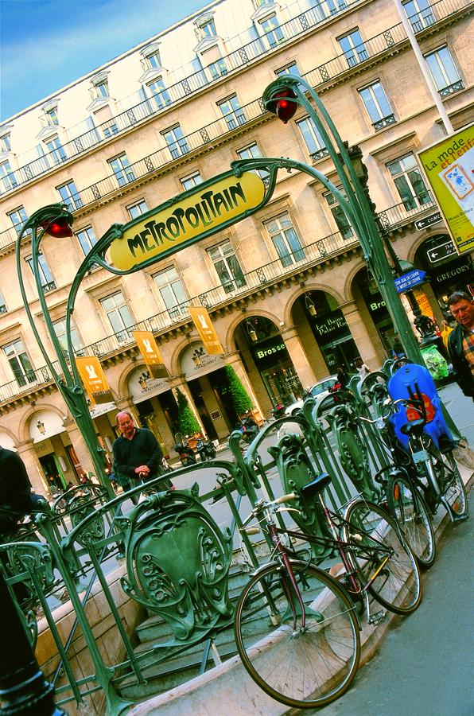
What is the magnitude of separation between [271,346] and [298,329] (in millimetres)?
1710

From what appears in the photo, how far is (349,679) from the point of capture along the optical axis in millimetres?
3688

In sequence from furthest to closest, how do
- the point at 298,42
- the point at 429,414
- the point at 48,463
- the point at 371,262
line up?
the point at 48,463
the point at 298,42
the point at 371,262
the point at 429,414

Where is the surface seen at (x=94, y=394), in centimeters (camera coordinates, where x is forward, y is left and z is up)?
(3006, 655, -166)

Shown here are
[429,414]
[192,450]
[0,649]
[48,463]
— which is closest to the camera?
[0,649]

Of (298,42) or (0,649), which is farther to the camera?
(298,42)

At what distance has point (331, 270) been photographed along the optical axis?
32.0 meters

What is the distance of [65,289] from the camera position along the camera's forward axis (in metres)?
36.3

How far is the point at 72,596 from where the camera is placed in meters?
4.00

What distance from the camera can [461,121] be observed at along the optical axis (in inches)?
1184

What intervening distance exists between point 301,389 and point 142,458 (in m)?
27.1

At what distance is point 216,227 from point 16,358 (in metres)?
32.8

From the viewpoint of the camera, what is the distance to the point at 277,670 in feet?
11.7

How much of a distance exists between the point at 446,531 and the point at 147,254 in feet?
13.2

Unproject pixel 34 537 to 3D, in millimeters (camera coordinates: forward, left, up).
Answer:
(7156, 2212, -1960)

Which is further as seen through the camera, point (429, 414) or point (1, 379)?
point (1, 379)

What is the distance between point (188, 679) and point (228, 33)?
35.2m

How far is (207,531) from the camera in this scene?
416 cm

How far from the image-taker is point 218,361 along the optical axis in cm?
3422

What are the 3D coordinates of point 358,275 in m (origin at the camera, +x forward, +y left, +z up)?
(33.28, -6.16, 4.18)

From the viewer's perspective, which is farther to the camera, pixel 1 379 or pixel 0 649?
pixel 1 379

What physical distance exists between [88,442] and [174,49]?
33.0m

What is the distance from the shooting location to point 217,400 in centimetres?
3603
